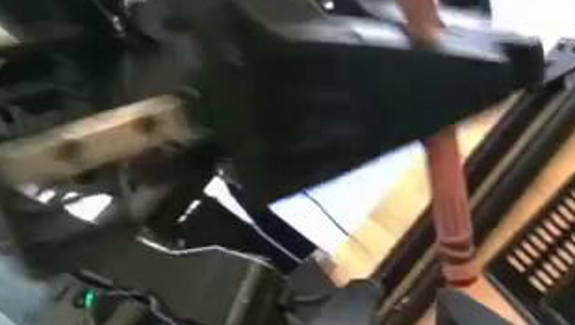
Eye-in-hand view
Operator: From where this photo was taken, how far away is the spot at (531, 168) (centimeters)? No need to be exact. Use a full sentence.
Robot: In this image, the depth of the spot at (531, 168) is roughly 49 centimeters.
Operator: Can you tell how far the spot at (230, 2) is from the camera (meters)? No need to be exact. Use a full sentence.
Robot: The depth of the spot at (230, 2) is 0.15 meters.
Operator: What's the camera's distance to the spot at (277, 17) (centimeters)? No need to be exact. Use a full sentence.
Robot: The spot at (277, 17) lies at roughly 15 centimeters from the camera.
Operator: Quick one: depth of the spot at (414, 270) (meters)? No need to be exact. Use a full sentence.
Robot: The z-distance from the camera to the spot at (414, 270) is 0.52 meters.
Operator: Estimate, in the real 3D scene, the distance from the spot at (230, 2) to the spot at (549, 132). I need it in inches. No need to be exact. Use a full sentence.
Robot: The straight-line distance between the spot at (230, 2) and the spot at (549, 132) is 16 inches.
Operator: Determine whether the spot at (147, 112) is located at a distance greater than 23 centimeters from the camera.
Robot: No
